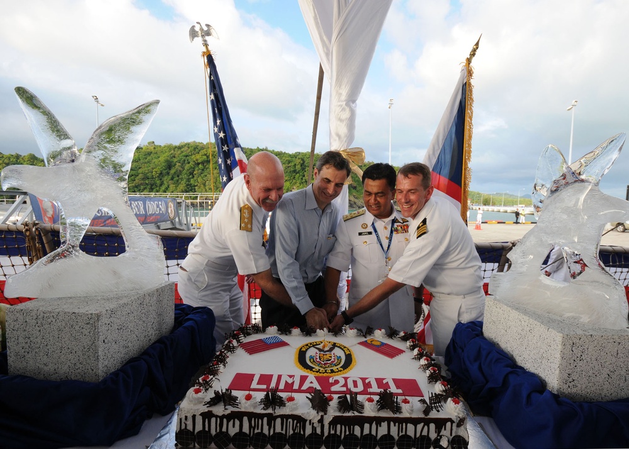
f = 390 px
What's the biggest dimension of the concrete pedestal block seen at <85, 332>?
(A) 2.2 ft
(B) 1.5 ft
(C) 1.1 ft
(B)
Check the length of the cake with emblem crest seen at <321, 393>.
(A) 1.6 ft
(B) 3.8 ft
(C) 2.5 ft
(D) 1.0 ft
(C)
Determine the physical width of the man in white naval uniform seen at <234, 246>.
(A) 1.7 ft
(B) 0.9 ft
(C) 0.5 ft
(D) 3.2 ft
(A)
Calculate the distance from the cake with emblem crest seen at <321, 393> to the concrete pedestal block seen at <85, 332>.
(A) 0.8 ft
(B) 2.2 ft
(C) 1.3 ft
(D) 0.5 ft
(B)
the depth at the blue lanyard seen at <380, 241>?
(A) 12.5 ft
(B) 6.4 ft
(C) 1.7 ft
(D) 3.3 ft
(B)
